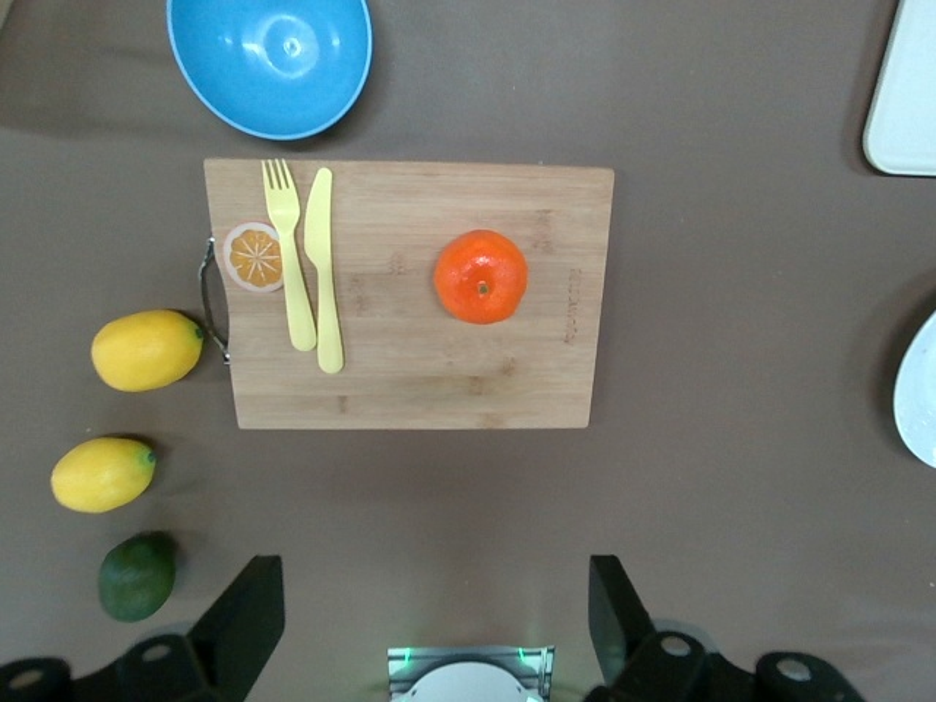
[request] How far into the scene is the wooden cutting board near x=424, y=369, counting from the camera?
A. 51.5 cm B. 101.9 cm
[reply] A
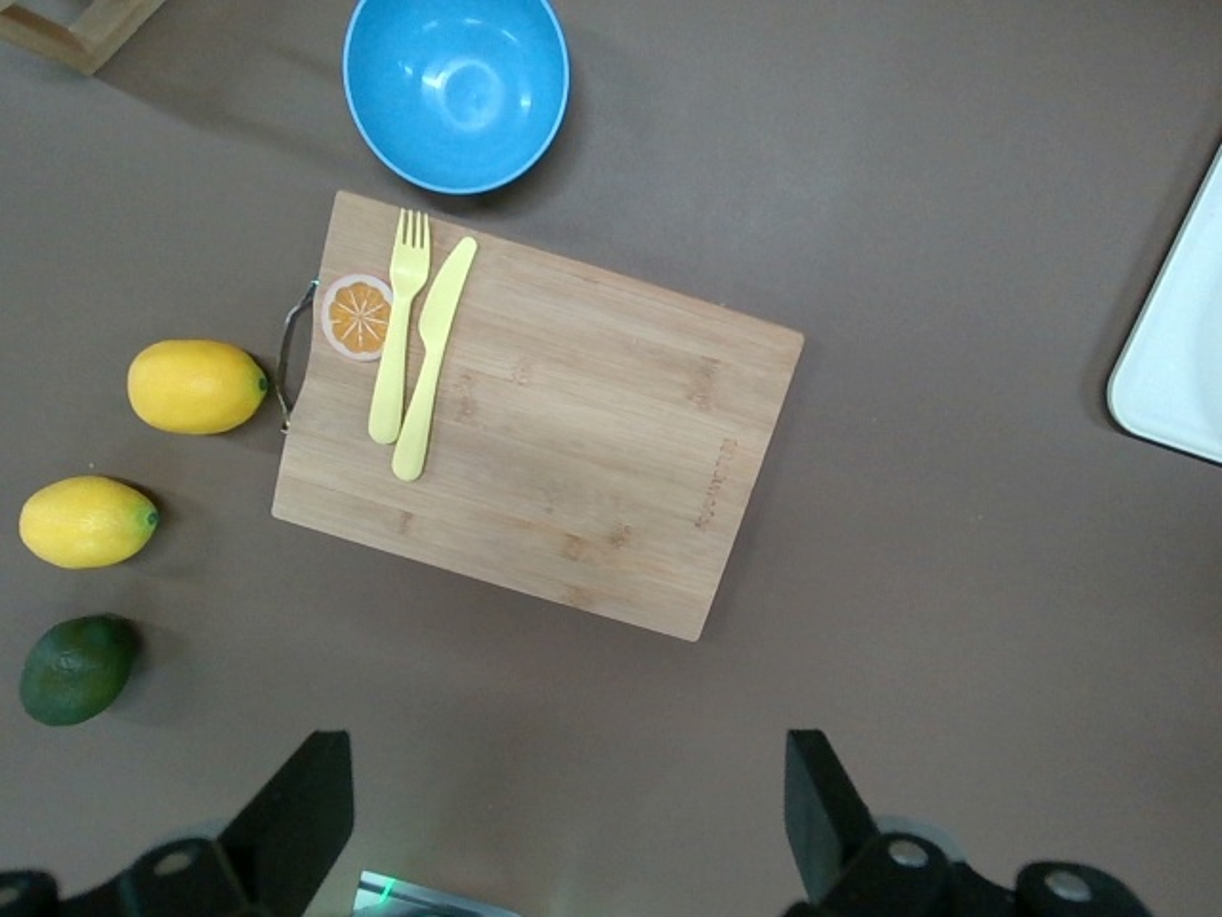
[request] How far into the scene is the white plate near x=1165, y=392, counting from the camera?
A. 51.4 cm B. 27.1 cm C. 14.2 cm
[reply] A
